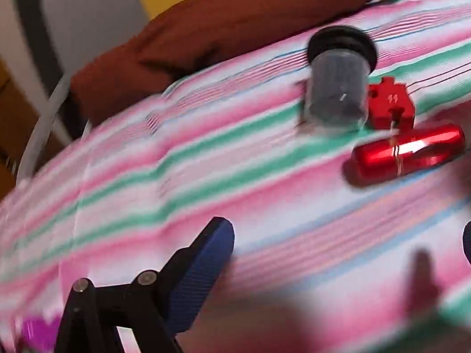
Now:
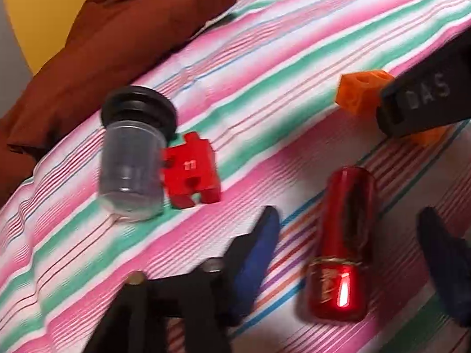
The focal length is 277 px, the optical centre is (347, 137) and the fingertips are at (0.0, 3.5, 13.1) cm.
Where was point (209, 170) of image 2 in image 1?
[411, 105]
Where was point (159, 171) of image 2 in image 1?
[365, 97]
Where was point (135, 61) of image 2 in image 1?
[310, 15]
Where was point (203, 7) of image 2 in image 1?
out of view
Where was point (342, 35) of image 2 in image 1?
out of view
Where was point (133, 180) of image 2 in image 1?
[350, 96]
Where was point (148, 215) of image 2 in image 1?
[342, 130]
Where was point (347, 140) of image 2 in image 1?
out of view
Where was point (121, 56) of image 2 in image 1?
[302, 6]
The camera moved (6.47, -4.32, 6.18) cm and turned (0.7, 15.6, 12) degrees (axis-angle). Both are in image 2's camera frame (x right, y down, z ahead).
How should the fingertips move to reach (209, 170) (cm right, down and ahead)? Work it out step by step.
Same point in image 1: (411, 105)
Lens distortion: too large to triangulate
Estimated depth ~ 14.3 cm
Right of the camera ~ -7.9 cm
Down from the camera ~ 1.9 cm
Offset = (right, down, depth) - fingertips = (-7.9, 1.9, 14.3) - (0.0, 3.5, 13.1) = (-7.9, -1.6, 1.2) cm
Is that point where the fingertips would close? no
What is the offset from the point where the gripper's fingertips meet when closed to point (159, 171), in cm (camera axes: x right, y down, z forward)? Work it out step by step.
Same point in image 1: (365, 97)
Lens distortion: too large to triangulate
Estimated depth ~ 13.3 cm
Right of the camera ~ -11.0 cm
Down from the camera ~ 2.0 cm
Offset = (right, down, depth) - fingertips = (-11.0, 2.0, 13.3) - (0.0, 3.5, 13.1) = (-11.0, -1.5, 0.2) cm
Is that point where the fingertips would close? no
